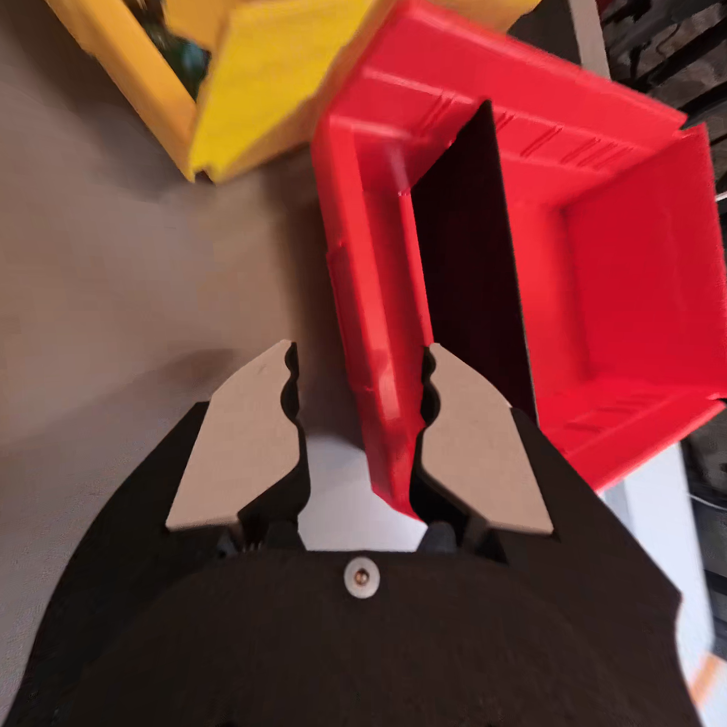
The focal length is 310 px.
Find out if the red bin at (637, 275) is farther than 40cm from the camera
No
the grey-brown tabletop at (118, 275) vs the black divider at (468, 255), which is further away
black divider
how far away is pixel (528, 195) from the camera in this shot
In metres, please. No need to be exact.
0.27
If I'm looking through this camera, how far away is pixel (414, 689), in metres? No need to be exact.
0.04
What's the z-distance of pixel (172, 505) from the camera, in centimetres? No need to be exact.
6
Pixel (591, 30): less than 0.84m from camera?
Yes
